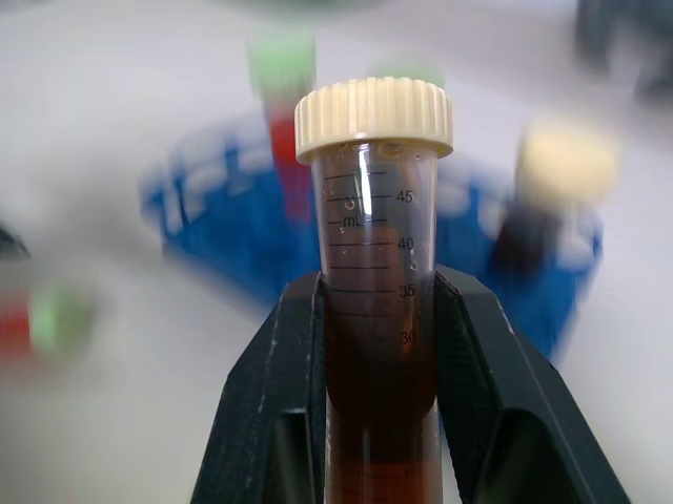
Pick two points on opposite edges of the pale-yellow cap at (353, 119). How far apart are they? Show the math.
Actual size ≈ 3.1 cm
Edges: (295, 122), (450, 115)
Apparent size = √((450 − 295)² + (122 − 115)²) = 155 px
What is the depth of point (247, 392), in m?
0.061
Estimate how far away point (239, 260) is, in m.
0.231
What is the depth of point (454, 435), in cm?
7.5
